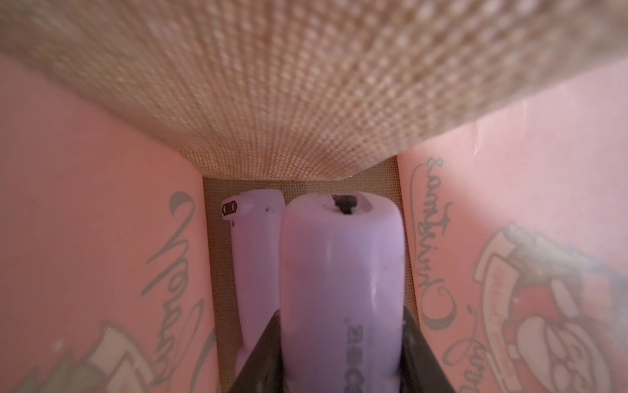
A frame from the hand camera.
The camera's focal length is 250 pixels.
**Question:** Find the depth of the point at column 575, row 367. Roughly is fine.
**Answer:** 11 centimetres

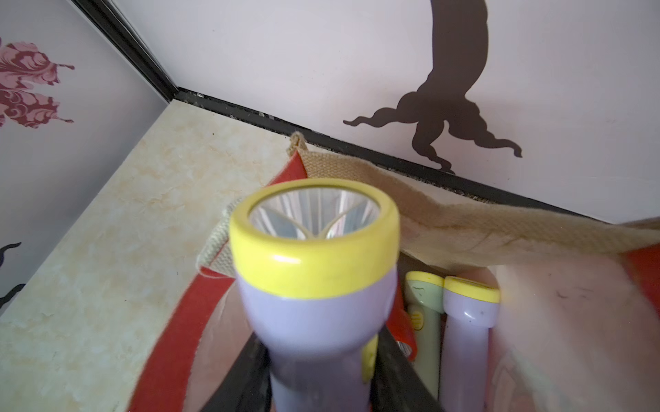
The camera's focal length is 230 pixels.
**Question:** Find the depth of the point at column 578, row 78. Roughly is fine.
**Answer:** 22 centimetres

